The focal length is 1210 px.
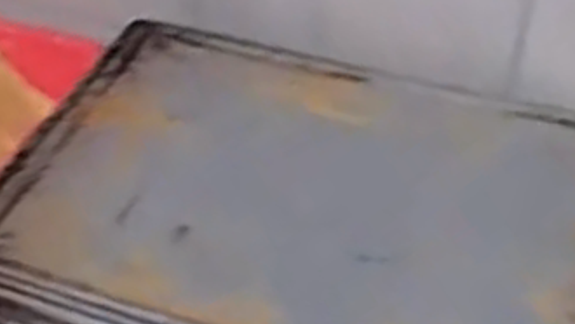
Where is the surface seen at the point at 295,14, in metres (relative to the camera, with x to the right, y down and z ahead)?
(0.007, -0.126, 1.038)

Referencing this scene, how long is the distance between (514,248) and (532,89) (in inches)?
6.94

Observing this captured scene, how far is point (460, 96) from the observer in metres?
1.004

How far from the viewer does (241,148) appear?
0.967 m

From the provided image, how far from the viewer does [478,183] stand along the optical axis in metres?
0.923

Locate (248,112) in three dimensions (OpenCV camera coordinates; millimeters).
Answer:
(-33, -41, 1001)

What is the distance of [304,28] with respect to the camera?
1.040 metres

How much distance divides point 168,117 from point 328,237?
192mm

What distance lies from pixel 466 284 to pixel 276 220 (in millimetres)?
153

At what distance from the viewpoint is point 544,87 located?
3.234 feet

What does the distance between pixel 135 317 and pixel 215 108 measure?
236mm

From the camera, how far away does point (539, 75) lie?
982mm

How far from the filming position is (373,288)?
86.2 cm

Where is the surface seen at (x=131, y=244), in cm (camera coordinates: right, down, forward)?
(-11.4, 6.1, 88.0)

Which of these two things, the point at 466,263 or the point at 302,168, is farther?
the point at 302,168

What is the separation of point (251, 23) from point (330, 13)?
0.071 meters

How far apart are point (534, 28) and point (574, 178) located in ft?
0.423

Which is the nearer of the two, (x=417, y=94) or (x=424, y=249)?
(x=424, y=249)

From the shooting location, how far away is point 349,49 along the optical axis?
41.02 inches

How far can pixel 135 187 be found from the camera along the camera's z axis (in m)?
0.931

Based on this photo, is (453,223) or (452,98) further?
(452,98)
